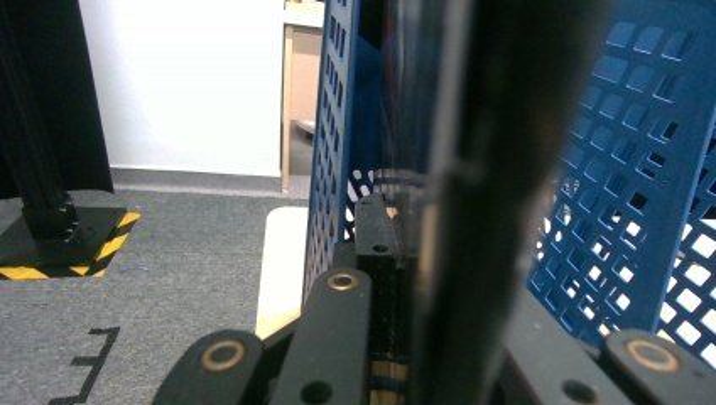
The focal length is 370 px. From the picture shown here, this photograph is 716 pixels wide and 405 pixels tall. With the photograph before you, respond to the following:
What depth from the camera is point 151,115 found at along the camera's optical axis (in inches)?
53.74

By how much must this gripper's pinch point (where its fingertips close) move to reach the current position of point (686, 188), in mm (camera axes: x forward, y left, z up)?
(58, -144, 13)

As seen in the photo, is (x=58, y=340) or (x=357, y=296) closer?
(x=357, y=296)

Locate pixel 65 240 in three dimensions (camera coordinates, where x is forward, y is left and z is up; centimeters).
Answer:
(116.0, 93.7, -12.5)

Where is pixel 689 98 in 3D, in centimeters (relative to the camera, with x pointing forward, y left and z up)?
(17.1, -15.6, 4.8)

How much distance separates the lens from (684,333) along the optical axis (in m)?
0.249

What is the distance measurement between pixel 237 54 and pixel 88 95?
476 millimetres

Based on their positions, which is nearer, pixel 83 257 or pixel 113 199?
pixel 83 257

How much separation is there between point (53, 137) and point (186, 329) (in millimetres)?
739

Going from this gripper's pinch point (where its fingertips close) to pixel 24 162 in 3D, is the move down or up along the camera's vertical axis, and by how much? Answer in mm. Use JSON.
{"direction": "up", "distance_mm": 116}

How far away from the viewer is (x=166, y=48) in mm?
1247

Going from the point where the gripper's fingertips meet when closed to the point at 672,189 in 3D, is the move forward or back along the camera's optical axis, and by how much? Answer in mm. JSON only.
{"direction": "forward", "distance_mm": 64}

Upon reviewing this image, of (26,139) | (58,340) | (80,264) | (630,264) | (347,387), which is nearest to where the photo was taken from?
(347,387)

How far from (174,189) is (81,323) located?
0.680m

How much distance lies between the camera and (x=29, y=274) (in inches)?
41.43

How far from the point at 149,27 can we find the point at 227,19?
25.7cm

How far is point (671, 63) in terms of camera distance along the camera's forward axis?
0.588ft

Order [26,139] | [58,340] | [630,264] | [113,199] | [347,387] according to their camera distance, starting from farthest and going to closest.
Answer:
[113,199] > [26,139] > [58,340] > [630,264] > [347,387]

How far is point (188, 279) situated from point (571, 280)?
3.682 ft

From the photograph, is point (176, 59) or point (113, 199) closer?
point (176, 59)

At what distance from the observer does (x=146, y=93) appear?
1.321 meters

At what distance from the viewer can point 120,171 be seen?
1.450 meters

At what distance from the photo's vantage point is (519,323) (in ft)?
0.206

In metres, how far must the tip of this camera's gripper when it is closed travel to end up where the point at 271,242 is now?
0.297

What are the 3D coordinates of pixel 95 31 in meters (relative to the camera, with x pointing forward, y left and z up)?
(1.193, 0.863, 0.562)

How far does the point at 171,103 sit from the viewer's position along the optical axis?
135.2cm

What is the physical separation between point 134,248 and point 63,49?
61.3cm
